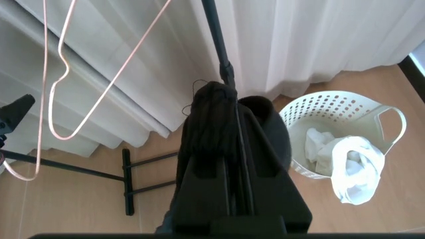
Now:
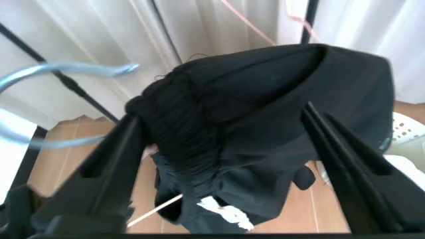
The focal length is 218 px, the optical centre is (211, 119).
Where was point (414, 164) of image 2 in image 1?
[370, 141]
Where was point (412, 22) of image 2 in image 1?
out of view
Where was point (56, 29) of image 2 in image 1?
out of view
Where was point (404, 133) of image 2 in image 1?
[357, 109]
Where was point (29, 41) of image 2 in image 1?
out of view
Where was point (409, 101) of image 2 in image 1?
[356, 69]
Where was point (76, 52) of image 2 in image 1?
out of view
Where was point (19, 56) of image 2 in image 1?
out of view
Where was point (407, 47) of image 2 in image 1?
[341, 25]
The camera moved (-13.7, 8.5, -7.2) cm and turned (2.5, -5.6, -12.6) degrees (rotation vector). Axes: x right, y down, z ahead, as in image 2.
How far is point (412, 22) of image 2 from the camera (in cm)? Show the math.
Match in image 1: out of view, so can't triangulate
Depth by eye ≈ 74.2 cm
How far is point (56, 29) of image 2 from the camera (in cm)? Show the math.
Match in image 1: out of view, so can't triangulate
Depth by eye ≈ 80.1 cm
